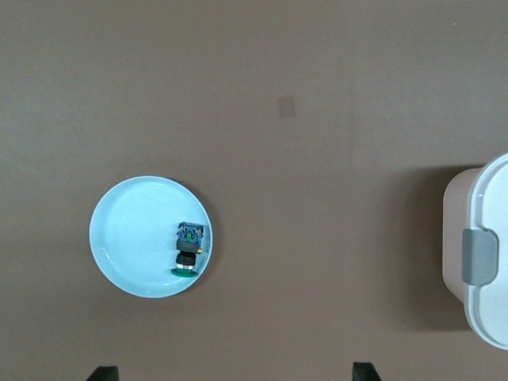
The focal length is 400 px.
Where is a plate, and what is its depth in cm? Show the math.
Location: (136, 217)
Edge pixels: (89, 236), (211, 236)
Size in pixels = 211 - 89 = 122 px
Actual size: about 18.3 cm
Distance = focal length * actual size / size in pixels = 400 * 18.3 / 122 = 60.0 cm
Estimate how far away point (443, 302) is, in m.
0.61
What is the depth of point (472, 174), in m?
0.49
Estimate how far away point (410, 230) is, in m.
0.59
